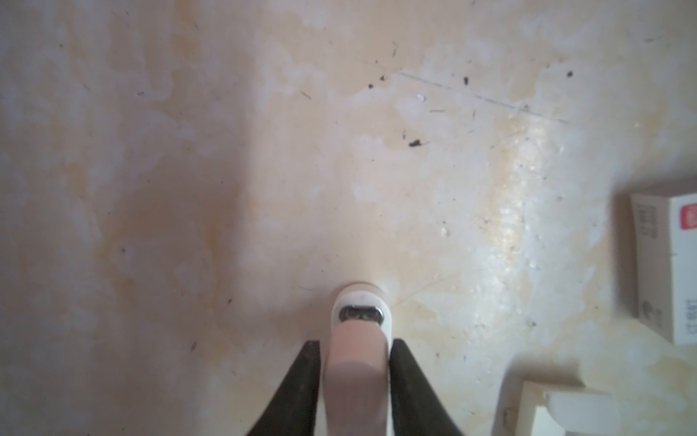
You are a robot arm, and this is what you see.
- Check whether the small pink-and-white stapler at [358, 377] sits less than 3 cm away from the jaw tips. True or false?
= True
